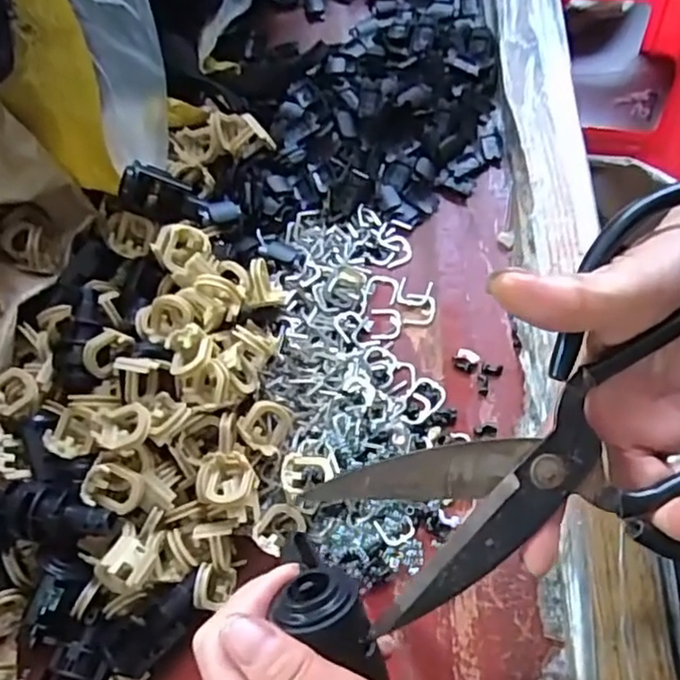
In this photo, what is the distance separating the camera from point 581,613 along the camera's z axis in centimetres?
27.8

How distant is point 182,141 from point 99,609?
268 mm

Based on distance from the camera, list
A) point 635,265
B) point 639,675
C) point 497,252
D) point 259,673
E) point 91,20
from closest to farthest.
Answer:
point 259,673 → point 635,265 → point 639,675 → point 91,20 → point 497,252

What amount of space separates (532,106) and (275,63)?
173 mm

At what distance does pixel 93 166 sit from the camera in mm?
381

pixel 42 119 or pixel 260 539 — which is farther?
pixel 42 119

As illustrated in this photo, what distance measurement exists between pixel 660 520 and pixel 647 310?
75 mm

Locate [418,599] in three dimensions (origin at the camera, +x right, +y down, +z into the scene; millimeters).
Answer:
(27, 90, 214)

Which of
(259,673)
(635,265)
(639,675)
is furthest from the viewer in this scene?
(639,675)

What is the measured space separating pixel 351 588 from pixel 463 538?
0.04m

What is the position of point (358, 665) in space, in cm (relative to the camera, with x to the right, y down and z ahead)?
(0.6, 10.5, 20.0)

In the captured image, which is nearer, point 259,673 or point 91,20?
point 259,673

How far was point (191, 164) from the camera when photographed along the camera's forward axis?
40.3cm

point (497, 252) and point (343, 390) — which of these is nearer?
point (343, 390)

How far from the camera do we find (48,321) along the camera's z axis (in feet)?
1.21

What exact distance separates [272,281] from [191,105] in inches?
4.97

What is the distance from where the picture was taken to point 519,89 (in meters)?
0.41

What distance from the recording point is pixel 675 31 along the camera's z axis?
125.5 cm

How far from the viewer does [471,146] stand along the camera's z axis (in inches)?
16.33

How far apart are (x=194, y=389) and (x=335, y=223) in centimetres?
13.4

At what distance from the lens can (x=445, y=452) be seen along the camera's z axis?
22.0 cm

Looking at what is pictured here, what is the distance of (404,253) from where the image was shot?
38.9 centimetres

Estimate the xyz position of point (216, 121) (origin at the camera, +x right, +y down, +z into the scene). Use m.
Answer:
(-0.069, -0.123, 0.396)
